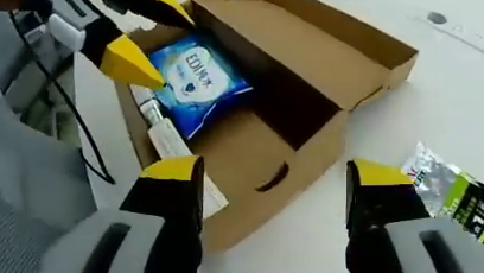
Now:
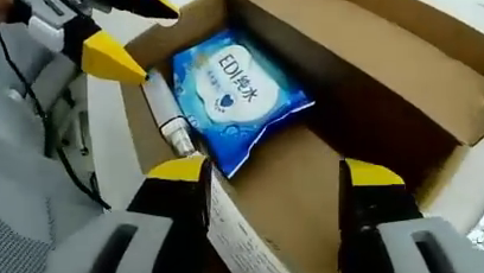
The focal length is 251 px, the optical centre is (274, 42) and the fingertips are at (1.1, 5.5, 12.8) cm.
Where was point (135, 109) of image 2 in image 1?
[123, 96]
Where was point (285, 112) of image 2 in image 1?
[229, 93]
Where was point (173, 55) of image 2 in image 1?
[151, 53]
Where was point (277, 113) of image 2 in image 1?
[224, 95]
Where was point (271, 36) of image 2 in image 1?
[226, 41]
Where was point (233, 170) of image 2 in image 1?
[190, 134]
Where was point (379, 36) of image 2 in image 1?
[311, 42]
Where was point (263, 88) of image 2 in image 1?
[217, 78]
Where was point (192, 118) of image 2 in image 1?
[163, 99]
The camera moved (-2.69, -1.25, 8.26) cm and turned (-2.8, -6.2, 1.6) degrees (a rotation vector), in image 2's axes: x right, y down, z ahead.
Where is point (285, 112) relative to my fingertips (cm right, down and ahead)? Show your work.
Same point in image 1: (229, 93)
Lens distortion: small
With the camera's turn undone = (229, 93) rotated by (2.8, 6.2, -1.6) degrees = (258, 81)
Parallax in y = 81 - 112 = -31 px
Pixels from centre = 81 - 42 = 39 px
Depth = (focal length × move down - pixels from centre × move ahead) / parallax = (251 × (-1.25) - 39 × 8.26) / (-31) = (-313.75 - 322.14) / (-31) = -635.89 / (-31) = 20.5 cm
Right of the camera = (x - centre x) × depth / focal length = (285 - 274) × 20.5 / 251 = 0.9 cm
Down from the camera = (y - centre y) × depth / focal length = (112 - 42) × 20.5 / 251 = 5.7 cm
From the fingertips = (right, down, depth) - fingertips = (0.9, 5.7, 20.5) - (1.1, 5.5, 12.8) = (-0.2, 0.2, 7.7) cm
Between the fingers? no
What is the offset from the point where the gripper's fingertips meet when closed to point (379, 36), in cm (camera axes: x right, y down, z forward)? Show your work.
Same point in image 1: (311, 42)
Lens distortion: too large to triangulate
Estimated depth ≈ 23.3 cm
Right of the camera ≈ 10.3 cm
Down from the camera ≈ -0.7 cm
From the fingertips = (right, down, depth) - fingertips = (10.3, -0.7, 23.3) - (1.1, 5.5, 12.8) = (9.2, -6.2, 10.5) cm
Between the fingers? no
